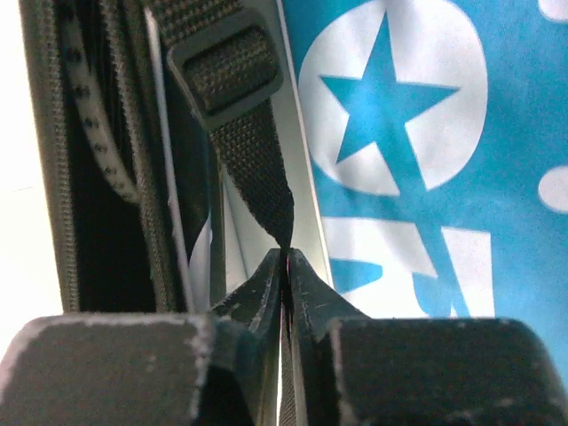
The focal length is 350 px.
If the image were rotated by four quarter turns, would the blue bag at (426, 151) sit on the left or right?
right

If the image were rotated 180 degrees, which side would the blue bag at (426, 151) be on, right or left?
left

